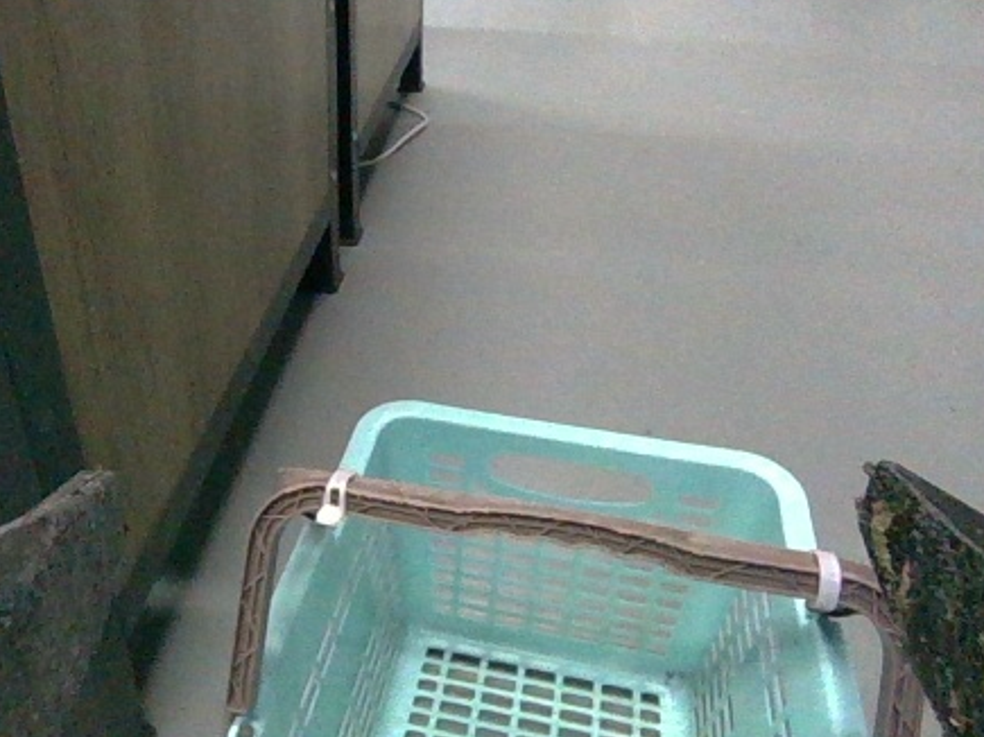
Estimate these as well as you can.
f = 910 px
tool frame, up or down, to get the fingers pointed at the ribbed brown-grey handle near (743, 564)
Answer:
down
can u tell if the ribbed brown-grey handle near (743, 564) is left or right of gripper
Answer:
right
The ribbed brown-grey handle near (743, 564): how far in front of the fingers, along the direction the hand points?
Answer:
0.183 m
